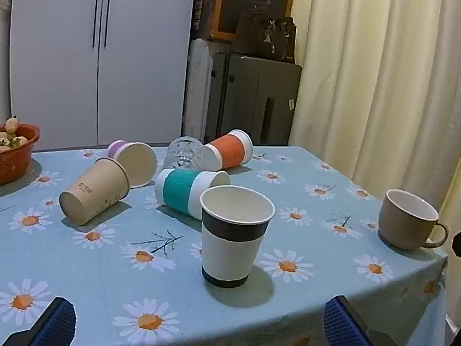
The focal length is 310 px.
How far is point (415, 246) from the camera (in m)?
0.405
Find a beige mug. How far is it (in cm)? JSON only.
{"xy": [408, 218], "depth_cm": 38.8}
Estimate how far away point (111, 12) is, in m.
1.355
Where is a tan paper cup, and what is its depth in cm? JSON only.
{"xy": [105, 184], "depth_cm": 40.4}
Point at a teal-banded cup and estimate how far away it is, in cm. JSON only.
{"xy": [178, 189], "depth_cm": 41.9}
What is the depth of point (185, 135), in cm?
186.7
